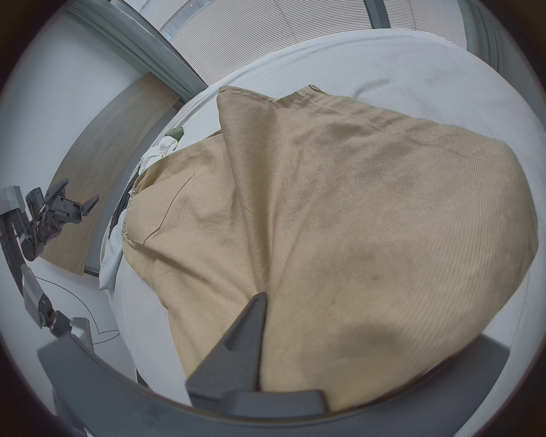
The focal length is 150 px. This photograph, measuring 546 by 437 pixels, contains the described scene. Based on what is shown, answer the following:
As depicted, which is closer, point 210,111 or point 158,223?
point 158,223

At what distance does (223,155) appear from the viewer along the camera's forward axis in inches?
7.70

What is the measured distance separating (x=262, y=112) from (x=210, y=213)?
0.470 ft

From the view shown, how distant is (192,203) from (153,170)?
13.7 cm

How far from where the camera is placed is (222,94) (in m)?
0.127

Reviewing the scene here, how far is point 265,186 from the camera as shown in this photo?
0.136 m

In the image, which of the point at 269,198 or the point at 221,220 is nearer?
the point at 269,198

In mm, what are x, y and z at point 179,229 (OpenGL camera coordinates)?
(-114, -12, -161)

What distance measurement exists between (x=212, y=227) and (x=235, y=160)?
0.247 feet

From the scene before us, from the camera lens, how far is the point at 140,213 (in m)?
0.183

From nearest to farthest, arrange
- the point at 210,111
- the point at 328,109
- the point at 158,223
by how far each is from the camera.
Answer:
the point at 328,109, the point at 158,223, the point at 210,111

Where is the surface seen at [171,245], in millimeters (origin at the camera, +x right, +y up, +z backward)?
(-115, -30, -146)

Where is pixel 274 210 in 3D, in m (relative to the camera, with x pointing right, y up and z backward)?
(0.002, 0.008, -0.130)

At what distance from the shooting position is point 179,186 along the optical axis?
0.662ft

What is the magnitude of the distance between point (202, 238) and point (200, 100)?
852 millimetres

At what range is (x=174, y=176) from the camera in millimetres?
201

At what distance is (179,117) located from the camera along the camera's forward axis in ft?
2.088

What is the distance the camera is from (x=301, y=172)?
0.425 ft

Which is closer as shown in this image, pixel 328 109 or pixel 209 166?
pixel 328 109

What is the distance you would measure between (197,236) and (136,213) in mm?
141

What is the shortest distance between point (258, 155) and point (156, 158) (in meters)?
0.394

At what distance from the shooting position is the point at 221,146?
0.609 ft

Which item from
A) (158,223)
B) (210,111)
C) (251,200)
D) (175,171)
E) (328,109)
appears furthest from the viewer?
(210,111)
